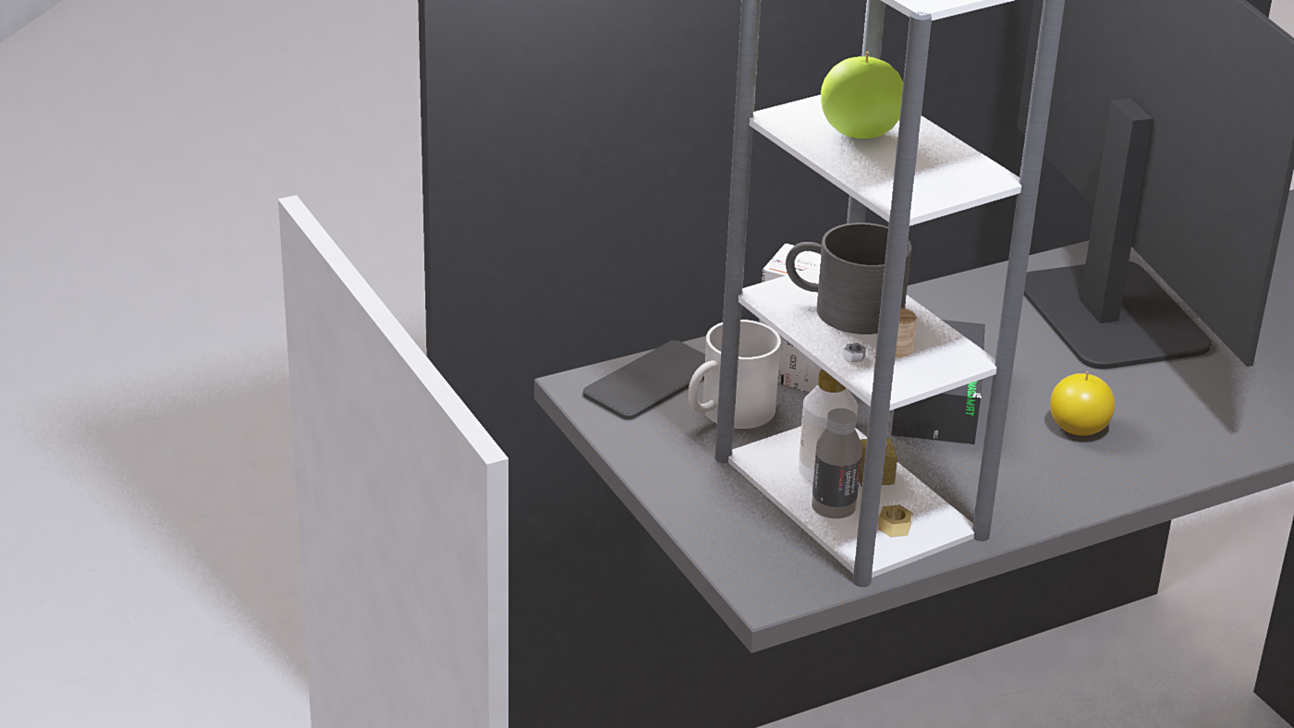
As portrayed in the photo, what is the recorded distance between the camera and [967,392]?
248.1 cm

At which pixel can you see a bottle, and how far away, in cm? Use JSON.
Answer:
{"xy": [837, 466], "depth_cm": 233.4}

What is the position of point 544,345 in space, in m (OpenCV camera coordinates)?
(-0.133, -0.025, 2.943)

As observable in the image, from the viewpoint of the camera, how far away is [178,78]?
541.2cm

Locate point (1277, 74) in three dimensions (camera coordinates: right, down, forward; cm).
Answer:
(64.6, -29.7, 231.9)

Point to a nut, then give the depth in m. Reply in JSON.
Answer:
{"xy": [895, 520], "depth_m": 2.342}

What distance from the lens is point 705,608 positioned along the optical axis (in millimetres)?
3333

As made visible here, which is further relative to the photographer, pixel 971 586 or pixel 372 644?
pixel 971 586

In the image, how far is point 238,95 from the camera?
5342mm

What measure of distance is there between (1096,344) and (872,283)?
520 millimetres

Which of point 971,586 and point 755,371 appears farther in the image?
point 971,586

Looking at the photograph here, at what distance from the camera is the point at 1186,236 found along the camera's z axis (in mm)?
2544

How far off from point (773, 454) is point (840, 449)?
0.15 m

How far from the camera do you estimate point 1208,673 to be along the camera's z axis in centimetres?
366.5

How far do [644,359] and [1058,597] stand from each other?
1.34 metres

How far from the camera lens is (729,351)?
2.39 metres

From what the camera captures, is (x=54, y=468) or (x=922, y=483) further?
(x=54, y=468)

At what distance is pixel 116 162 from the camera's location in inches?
198.39

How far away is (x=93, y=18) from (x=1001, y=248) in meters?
3.16
